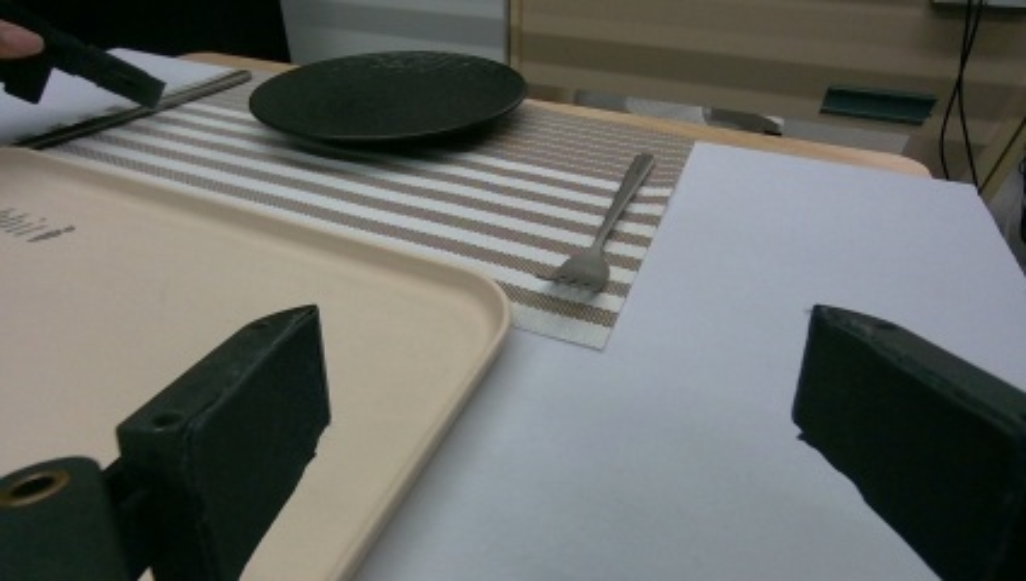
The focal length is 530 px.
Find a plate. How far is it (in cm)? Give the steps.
Position in the image: (378, 98)
Endpoints: (250, 109), (522, 84)
Size in pixels = √((522 - 250)² + (109 - 84)²) = 273 px
True size ≈ 19.9 cm
Depth = focal length × true size / size in pixels = 530 × 19.9 / 273 = 38.6 cm
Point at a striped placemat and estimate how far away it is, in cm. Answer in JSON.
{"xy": [490, 199], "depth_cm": 30.9}
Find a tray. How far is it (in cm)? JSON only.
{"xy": [156, 267], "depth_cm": 25.0}
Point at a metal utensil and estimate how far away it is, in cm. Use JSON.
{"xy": [581, 272], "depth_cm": 25.1}
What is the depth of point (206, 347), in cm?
20.7
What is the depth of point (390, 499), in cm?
14.6
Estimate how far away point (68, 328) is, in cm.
21.6
